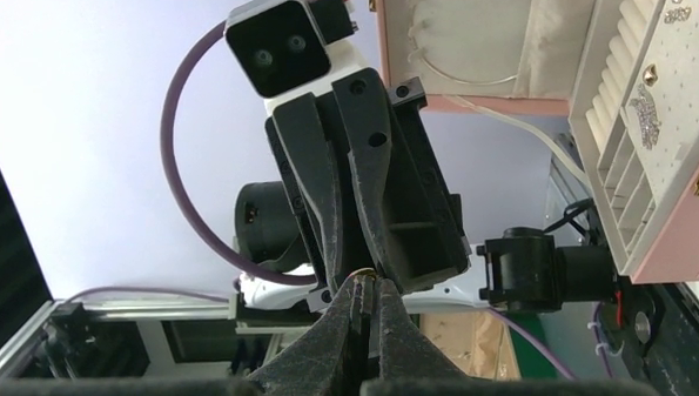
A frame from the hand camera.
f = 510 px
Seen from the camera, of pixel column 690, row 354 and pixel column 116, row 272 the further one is pixel column 116, row 272.
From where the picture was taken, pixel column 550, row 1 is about 0.38m away.
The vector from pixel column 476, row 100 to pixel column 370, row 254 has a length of 0.34m.
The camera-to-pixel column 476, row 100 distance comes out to 0.46m.
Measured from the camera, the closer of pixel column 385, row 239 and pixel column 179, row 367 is pixel column 385, row 239.
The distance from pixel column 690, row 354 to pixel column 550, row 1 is 0.31m.
